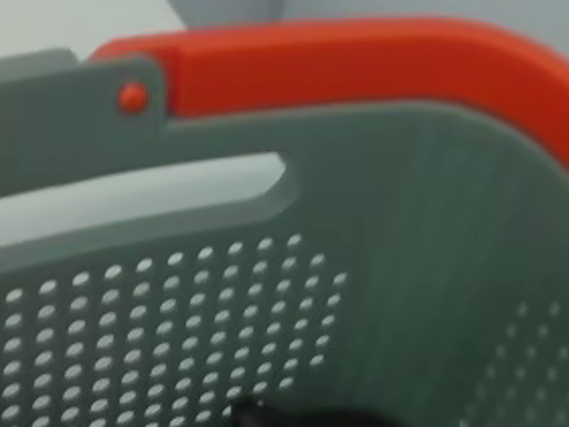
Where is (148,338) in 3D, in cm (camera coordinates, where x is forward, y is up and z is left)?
(38.9, -4.0, 4.3)

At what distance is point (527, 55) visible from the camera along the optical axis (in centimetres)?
36.3

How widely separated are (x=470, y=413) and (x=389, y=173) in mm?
105

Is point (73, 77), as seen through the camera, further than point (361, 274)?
No

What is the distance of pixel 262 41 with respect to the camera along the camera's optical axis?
0.337 meters

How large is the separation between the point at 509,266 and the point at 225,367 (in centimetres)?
10.2

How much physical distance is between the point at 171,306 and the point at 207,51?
91 mm

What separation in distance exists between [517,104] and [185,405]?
0.500ft

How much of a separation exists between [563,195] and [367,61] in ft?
0.240

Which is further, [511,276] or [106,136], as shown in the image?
[511,276]

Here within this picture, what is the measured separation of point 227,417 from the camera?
434 mm

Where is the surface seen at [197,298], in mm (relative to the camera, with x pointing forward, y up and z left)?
(387, -27, 27)

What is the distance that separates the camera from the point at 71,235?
346 mm

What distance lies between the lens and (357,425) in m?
0.416

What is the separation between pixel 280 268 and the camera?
0.394 metres

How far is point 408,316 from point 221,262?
8.2 cm

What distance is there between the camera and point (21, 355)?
36.8 centimetres

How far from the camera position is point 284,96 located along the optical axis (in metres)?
0.350

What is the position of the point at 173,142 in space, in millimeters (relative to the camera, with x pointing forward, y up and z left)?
(339, 19, 30)

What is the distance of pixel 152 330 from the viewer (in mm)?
387

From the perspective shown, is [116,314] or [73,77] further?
[116,314]
